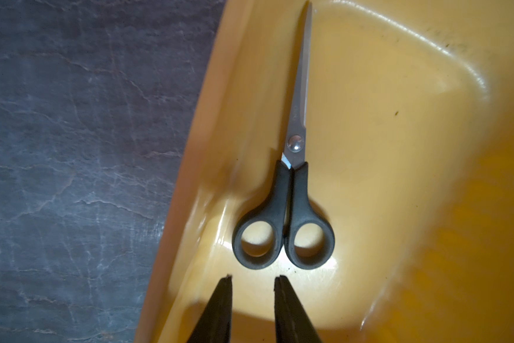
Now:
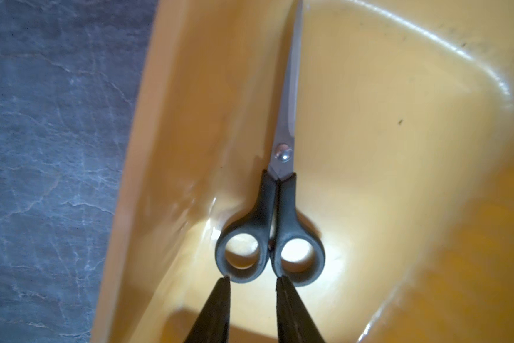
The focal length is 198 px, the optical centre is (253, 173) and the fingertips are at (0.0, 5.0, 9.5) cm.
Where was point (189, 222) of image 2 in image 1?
[208, 213]
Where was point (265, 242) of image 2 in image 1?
[280, 228]
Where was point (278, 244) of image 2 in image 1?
[291, 229]
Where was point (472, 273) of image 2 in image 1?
[463, 246]
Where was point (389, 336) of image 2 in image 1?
[392, 312]
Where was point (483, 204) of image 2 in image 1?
[469, 183]
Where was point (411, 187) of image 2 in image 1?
[406, 172]
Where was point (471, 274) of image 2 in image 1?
[462, 246]
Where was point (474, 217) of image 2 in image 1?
[462, 195]
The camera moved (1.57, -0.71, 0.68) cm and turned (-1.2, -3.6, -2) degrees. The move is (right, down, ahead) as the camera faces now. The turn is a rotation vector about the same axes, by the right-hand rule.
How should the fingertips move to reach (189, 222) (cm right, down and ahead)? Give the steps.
Match in image 1: (208, 213)
Lens distortion: small
Without the rotation = (208, 213) rotated by (1.2, 3.6, 2) degrees = (220, 207)
Disparity in x = 220 - 189 = 31 px
Pixels from centre = 220 - 253 = -33 px
Depth = (focal length · move right - pixels from centre · move ahead) / disparity = (198 · 1.57 - (-33) · 0.68) / 31 = (310.86 - (-22.44)) / 31 = 333.3 / 31 = 10.8 cm
Right of the camera ≈ -3.4 cm
Down from the camera ≈ 2.5 cm
Offset = (right, down, depth) - fingertips = (-3.4, 2.5, 10.8) - (0.0, 5.0, 9.5) = (-3.4, -2.5, 1.3) cm
Would the fingertips close on that exact spot? no
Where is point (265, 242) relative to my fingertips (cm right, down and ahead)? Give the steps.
Match in image 1: (280, 228)
Lens distortion: small
Without the rotation = (280, 228) rotated by (1.2, 3.6, 2) degrees = (291, 225)
Disparity in x = 291 - 265 = 26 px
Pixels from centre = 291 - 253 = 38 px
Depth = (focal length · move right - pixels from centre · move ahead) / disparity = (198 · 1.57 - 38 · 0.68) / 26 = (310.86 - 25.84) / 26 = 285.02 / 26 = 11.0 cm
Right of the camera ≈ 0.7 cm
Down from the camera ≈ 3.6 cm
Offset = (right, down, depth) - fingertips = (0.7, 3.6, 11.0) - (0.0, 5.0, 9.5) = (0.7, -1.4, 1.5) cm
Would the fingertips close on that exact spot? no
